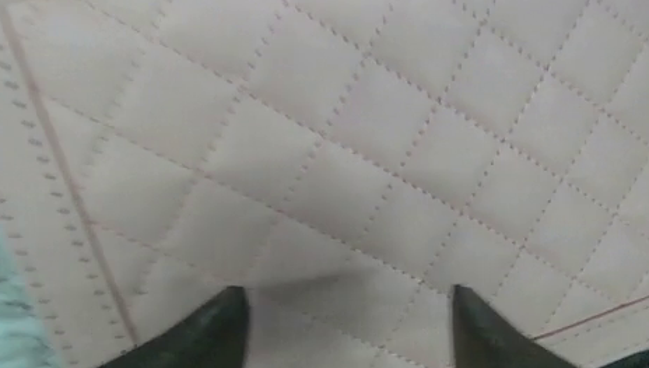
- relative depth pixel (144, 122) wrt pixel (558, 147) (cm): -2
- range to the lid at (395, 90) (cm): 16
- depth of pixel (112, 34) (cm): 14
